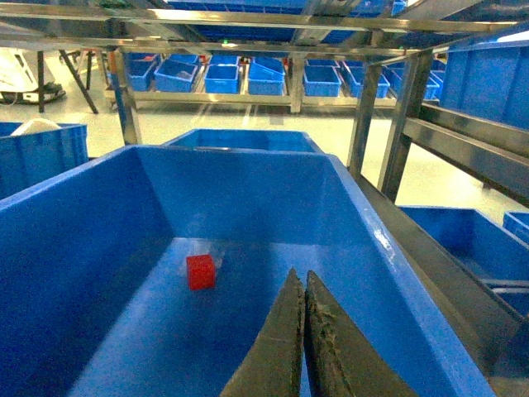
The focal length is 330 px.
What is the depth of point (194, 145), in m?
0.896
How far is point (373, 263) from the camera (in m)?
0.264
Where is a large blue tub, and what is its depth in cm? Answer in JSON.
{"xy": [102, 318], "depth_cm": 41.1}
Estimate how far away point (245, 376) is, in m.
0.062
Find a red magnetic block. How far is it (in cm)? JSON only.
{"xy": [201, 265], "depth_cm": 46.7}
